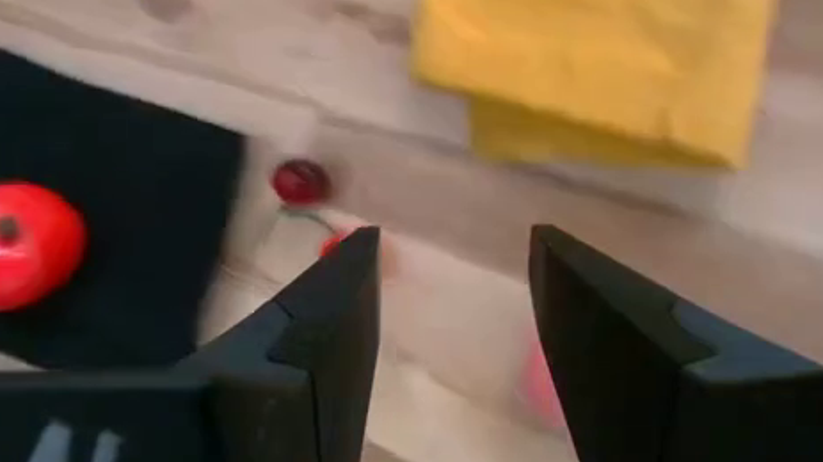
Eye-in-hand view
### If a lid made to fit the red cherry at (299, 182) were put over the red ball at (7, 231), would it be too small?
yes

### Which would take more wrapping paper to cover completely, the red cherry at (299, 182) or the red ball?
the red ball

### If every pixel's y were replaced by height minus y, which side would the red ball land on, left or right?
left

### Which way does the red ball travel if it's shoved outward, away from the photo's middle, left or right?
left

